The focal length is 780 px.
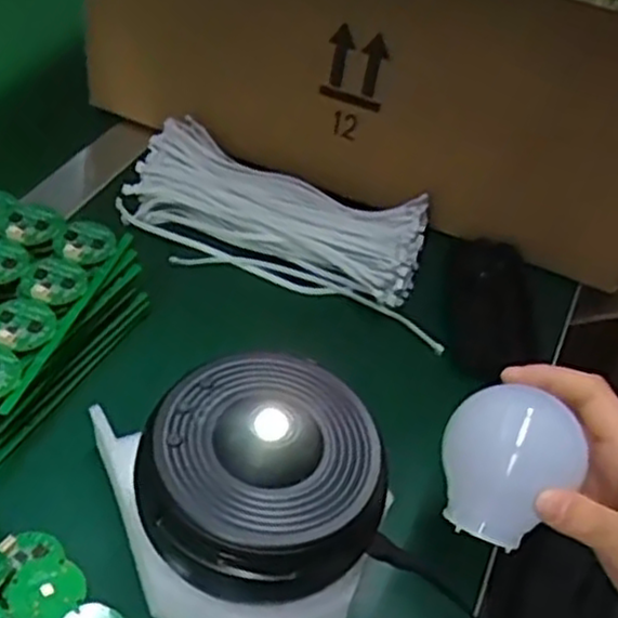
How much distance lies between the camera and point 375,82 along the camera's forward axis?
1.701 ft

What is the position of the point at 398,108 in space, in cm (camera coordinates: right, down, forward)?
(5.7, -12.9, 51.4)

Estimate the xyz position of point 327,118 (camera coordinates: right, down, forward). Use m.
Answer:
(0.012, -0.131, 0.543)

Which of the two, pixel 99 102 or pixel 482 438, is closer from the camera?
pixel 482 438

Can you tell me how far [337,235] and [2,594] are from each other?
0.29 meters

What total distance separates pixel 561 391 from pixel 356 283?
0.18 meters

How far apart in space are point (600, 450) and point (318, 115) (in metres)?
0.30

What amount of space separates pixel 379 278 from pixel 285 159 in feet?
0.46

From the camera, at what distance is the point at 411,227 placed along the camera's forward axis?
0.51 m

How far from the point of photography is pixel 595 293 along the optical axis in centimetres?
56.2

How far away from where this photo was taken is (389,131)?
54.2 centimetres

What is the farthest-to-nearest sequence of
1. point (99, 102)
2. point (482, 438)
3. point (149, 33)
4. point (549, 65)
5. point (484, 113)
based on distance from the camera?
point (99, 102), point (149, 33), point (484, 113), point (549, 65), point (482, 438)

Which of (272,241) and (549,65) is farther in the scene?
(272,241)

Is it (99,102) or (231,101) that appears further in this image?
(99,102)

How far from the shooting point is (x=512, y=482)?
1.093ft

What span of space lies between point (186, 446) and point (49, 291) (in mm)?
126

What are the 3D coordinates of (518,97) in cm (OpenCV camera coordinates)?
(11.4, -11.5, 43.7)

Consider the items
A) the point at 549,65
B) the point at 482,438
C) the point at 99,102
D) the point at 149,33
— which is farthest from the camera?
the point at 99,102

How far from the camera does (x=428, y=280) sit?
1.794 feet

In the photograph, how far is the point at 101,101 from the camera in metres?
0.62

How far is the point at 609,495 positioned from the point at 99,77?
46.8cm

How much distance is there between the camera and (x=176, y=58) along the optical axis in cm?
52.8

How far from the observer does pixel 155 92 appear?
57.0 cm
